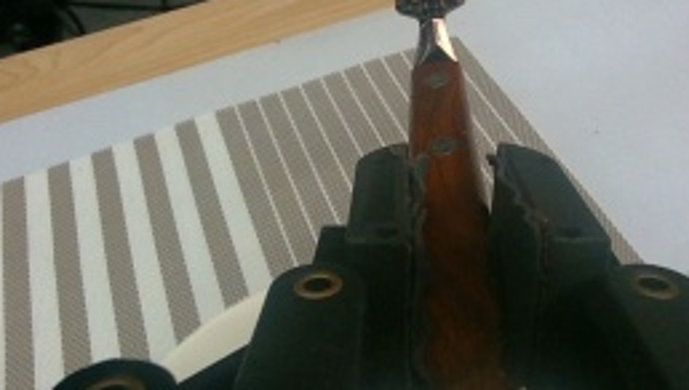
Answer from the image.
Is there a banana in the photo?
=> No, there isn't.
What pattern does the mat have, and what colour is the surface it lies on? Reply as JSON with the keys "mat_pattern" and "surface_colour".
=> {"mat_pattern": "stripes", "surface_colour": "white"}
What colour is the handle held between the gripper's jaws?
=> Reddish brown
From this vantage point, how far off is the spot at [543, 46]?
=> 13.1 inches
